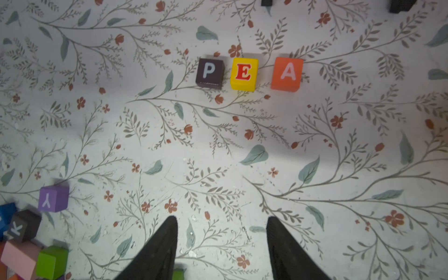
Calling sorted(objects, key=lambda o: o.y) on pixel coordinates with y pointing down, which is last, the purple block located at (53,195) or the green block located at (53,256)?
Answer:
The green block
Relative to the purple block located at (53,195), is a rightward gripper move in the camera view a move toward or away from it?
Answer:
Away from
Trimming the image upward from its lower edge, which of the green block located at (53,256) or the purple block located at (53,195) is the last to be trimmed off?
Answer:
The purple block
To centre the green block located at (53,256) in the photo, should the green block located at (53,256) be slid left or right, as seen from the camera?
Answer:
Right
